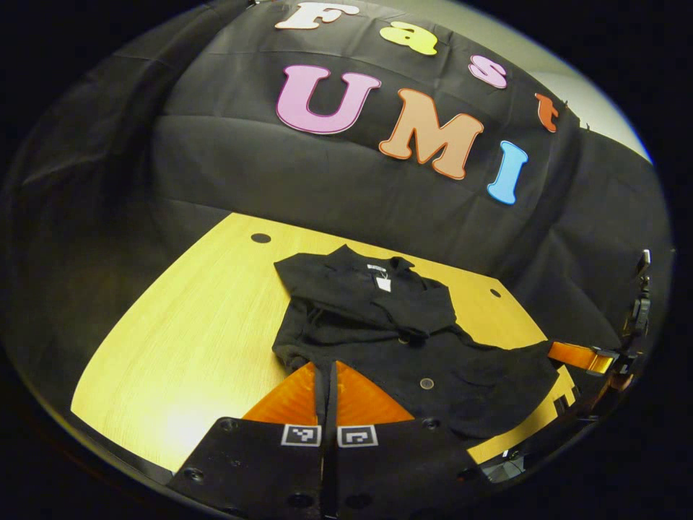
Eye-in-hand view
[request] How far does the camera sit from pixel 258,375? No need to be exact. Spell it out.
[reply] Two hundred twenty-nine millimetres
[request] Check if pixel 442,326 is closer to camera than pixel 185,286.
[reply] No
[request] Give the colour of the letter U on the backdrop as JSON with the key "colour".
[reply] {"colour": "pink"}
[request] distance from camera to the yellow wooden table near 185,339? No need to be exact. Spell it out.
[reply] Two hundred twenty-nine millimetres
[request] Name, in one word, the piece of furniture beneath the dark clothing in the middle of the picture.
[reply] Table
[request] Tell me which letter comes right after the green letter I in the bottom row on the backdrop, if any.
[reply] None; the I is blue, not green, and it comes last.
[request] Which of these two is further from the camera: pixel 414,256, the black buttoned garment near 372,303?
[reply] Pixel 414,256
